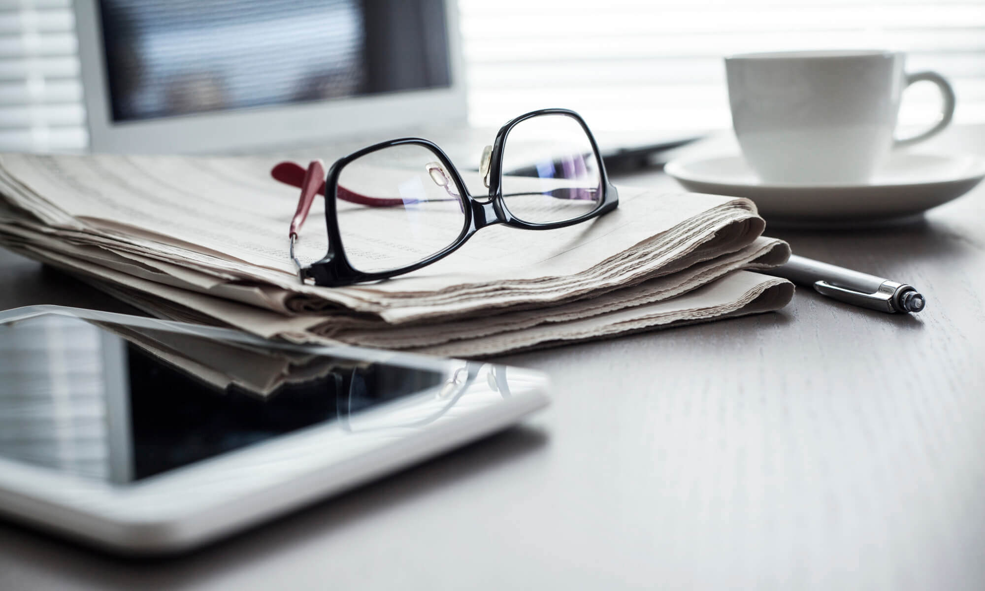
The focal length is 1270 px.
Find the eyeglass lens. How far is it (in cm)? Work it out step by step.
Location: (397, 208)
Opposite edges: (343, 245), (448, 172)
Apparent size = √((448 − 343)² + (245 − 172)²) = 128 px
Real size ≈ 5.4 cm
Distance = focal length × real size ÷ apparent size = 1270 × 5.4 ÷ 128 = 53.6 cm
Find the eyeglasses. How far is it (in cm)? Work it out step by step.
Location: (436, 197)
Opposite edges: (288, 232), (599, 161)
Apparent size = √((599 − 288)² + (232 − 161)²) = 319 px
Real size ≈ 13.8 cm
Distance = focal length × real size ÷ apparent size = 1270 × 13.8 ÷ 319 = 54.9 cm
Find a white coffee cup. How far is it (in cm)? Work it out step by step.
Location: (821, 111)
Opposite edges: (733, 117), (953, 105)
Apparent size = √((953 − 733)² + (117 − 105)²) = 220 px
Real size ≈ 11.4 cm
Distance = focal length × real size ÷ apparent size = 1270 × 11.4 ÷ 220 = 65.8 cm
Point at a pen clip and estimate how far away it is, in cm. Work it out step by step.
Location: (862, 296)
Opposite edges: (813, 287), (892, 300)
Apparent size = √((892 − 813)² + (300 − 287)²) = 80 px
Real size ≈ 3.2 cm
Distance = focal length × real size ÷ apparent size = 1270 × 3.2 ÷ 80 = 50.8 cm
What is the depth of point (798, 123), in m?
0.654
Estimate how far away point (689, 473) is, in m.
0.381
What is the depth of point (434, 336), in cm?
45.6
